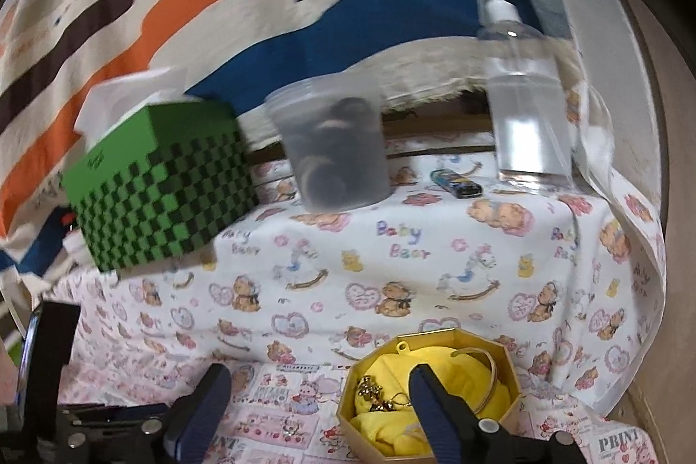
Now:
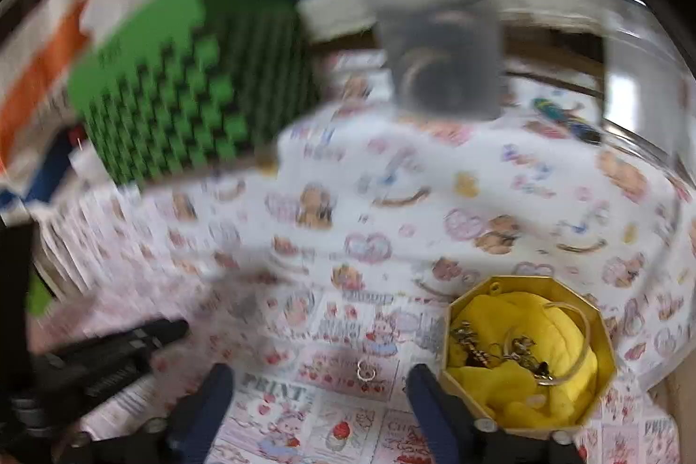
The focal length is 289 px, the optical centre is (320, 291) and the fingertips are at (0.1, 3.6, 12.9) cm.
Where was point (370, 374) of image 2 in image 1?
[293, 428]
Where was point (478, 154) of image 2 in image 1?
[355, 235]
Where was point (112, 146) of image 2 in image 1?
[96, 236]
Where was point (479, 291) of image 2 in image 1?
[384, 350]
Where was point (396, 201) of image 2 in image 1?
[304, 283]
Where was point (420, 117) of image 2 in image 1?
[313, 213]
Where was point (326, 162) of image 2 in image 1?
[248, 257]
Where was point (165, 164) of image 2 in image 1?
[134, 254]
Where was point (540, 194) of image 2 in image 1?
[417, 255]
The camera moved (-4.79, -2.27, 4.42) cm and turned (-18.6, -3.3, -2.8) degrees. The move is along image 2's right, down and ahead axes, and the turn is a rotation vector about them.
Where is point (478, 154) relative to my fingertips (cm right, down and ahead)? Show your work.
Same point in image 1: (355, 235)
Lens distortion: too large to triangulate
Depth by eye ≈ 12.8 cm
Right of the camera ≈ 8.7 cm
Down from the camera ≈ -7.5 cm
From the fingertips = (right, down, depth) - fingertips = (8.7, -7.5, 12.8) - (0.1, 3.6, 12.9) = (8.6, -11.1, -0.1) cm
Between the fingers? no
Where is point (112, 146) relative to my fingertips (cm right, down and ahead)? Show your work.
Same point in image 1: (96, 236)
Lens distortion: too large to triangulate
Depth by eye ≈ 17.5 cm
Right of the camera ≈ -17.8 cm
Down from the camera ≈ -12.4 cm
From the fingertips = (right, down, depth) - fingertips = (-17.8, -12.4, 17.5) - (0.1, 3.6, 12.9) = (-17.9, -16.0, 4.6) cm
Between the fingers? no
